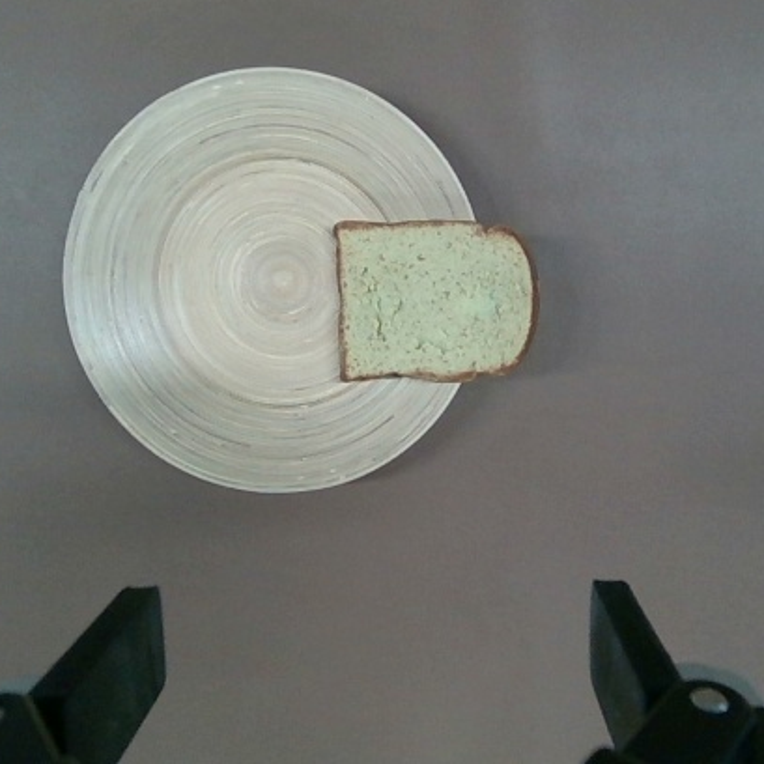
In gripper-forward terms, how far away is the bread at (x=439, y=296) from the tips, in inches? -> Approx. 13.5 inches.
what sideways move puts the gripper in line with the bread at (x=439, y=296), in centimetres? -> 1.9 centimetres right.
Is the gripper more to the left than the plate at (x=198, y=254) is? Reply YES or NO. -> NO.
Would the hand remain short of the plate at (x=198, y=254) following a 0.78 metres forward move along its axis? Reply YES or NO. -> NO.
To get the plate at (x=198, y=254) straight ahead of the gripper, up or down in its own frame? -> Up.
